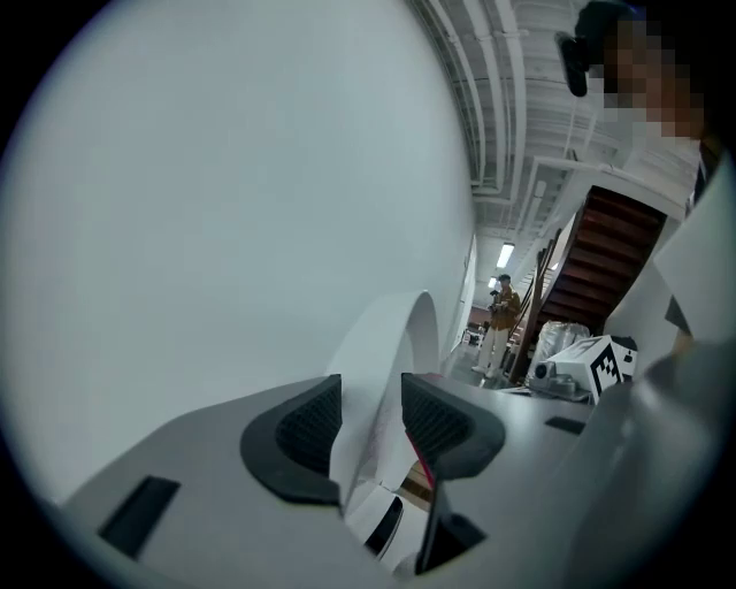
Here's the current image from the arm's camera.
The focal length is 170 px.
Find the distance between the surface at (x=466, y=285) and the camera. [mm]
2482

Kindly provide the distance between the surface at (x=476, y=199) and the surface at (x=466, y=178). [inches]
26.4

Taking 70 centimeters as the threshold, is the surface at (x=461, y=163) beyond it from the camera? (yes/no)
yes

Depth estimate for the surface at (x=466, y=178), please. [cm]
129.8

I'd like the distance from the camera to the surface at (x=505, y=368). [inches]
98.4

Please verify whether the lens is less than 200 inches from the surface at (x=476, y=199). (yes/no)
yes

